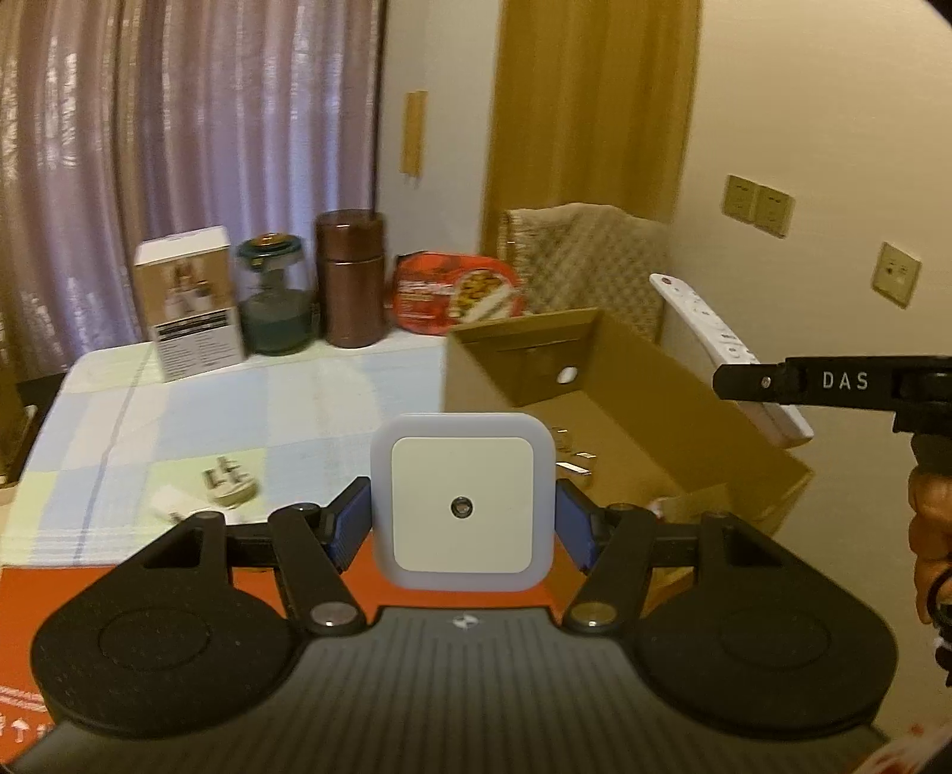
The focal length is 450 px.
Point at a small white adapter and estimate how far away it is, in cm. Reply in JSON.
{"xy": [170, 506], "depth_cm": 36.5}
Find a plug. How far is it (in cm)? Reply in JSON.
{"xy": [229, 481], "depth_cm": 40.2}
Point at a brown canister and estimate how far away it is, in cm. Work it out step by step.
Pixel: (351, 278)
Edge pixels: (316, 279), (385, 277)
Span in the image = √((385 − 316)² + (279 − 277)²) = 69 px
Actual span ≈ 10.4 cm
Depth = focal length × actual span / span in the image = 450 × 10.4 / 69 = 67.8 cm
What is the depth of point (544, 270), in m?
0.808
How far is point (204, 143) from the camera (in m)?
1.111
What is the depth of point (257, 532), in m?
0.090
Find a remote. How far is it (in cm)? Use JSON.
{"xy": [723, 352], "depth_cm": 21.1}
